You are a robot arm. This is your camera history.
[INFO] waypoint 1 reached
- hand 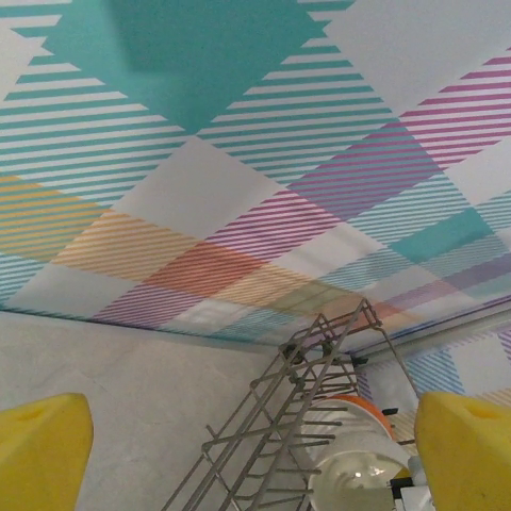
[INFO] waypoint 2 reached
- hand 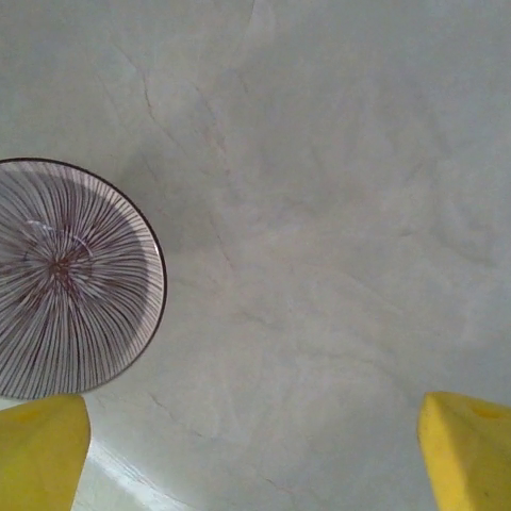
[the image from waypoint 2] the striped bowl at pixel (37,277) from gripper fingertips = 0.18 metres.
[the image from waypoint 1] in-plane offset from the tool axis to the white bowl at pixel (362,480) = Right by 0.12 metres; down by 0.33 metres.
